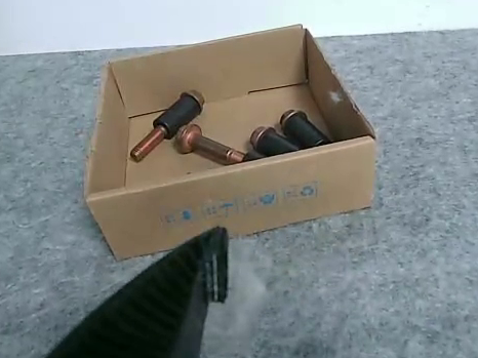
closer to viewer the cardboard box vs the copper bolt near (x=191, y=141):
cardboard box
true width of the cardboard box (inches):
6.0
